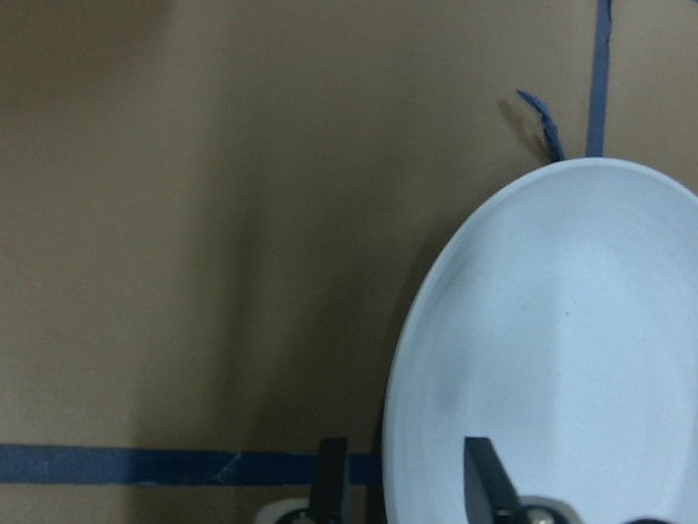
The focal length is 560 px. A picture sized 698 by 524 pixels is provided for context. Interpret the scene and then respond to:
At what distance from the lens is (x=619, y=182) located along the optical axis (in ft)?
0.708

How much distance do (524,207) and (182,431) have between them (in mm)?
137

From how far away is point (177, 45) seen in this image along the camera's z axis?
178 millimetres

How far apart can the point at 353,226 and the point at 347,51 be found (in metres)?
0.063

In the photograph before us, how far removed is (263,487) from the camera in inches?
5.11

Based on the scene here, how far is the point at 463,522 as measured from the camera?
0.197m

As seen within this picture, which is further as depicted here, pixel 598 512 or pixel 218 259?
pixel 598 512

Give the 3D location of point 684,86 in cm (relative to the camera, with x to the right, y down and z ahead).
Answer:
(16.7, -8.7, 27.6)

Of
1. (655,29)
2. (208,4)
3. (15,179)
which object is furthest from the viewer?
(655,29)

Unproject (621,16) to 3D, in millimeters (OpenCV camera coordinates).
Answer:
(127, -115, 261)

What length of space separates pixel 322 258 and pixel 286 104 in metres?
0.053

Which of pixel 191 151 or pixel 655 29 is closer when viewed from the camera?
pixel 191 151

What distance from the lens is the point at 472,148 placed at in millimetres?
220

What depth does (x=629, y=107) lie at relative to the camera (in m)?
0.259

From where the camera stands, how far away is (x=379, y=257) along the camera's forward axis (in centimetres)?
20.0

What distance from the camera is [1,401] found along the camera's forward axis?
0.496ft

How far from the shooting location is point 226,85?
7.20 inches

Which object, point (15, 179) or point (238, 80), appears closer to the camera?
point (15, 179)

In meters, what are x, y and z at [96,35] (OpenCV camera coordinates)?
(-0.075, -0.067, 0.169)

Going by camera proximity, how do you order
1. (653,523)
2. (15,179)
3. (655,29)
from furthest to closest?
(655,29)
(15,179)
(653,523)

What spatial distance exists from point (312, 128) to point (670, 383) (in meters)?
0.189

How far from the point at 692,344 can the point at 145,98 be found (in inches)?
9.53

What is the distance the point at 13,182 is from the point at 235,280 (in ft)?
0.218
